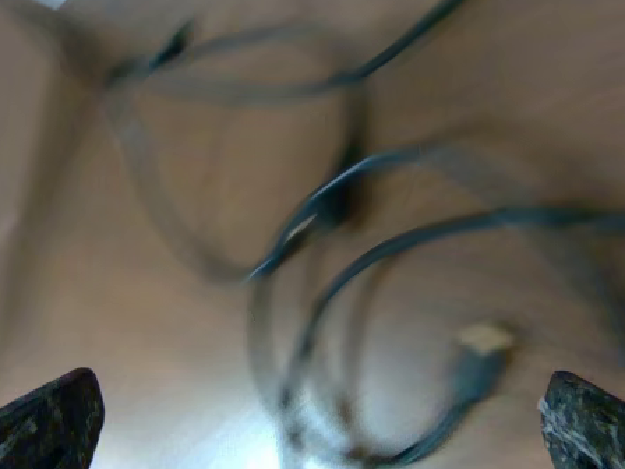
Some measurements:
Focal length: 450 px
How far are the tips of the gripper jaws from the small plug at (487, 341) (mm)?

101 mm

